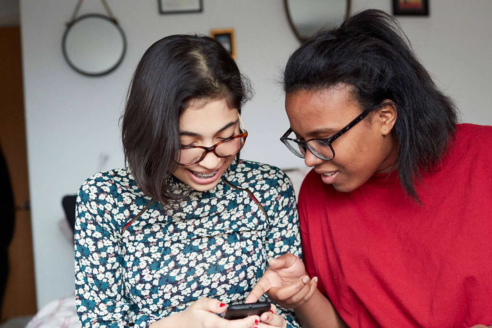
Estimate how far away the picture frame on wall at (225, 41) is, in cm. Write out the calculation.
Endpoints: (233, 29), (233, 58)
Actual size ≈ 15.7 cm
Size in the image = 58 − 29 = 29 px
Focal length ≈ 510 px
Depth = focal length × actual size ÷ size in the image = 510 × 15.7 ÷ 29 = 276.1 cm
